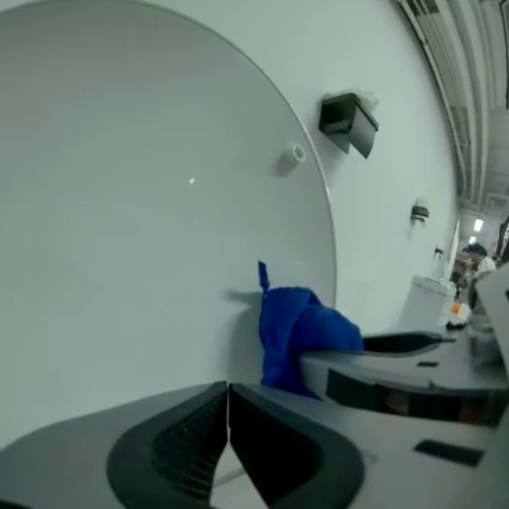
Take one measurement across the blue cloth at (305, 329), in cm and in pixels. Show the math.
True span ≈ 6.9 cm
Edge pixels: (259, 330), (358, 328)
Span in pixels = √((358 − 259)² + (330 − 328)²) = 99 px
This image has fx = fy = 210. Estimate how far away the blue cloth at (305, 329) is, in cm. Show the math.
Distance from the camera = focal length × true span ÷ span in pixels = 210 × 6.9 ÷ 99 = 14.6 cm
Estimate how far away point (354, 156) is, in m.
0.606
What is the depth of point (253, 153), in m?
0.149
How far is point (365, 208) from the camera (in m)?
0.734
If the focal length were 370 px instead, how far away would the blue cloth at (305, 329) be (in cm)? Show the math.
Distance from the camera = focal length × true span ÷ span in pixels = 370 × 6.9 ÷ 99 = 25.8 cm
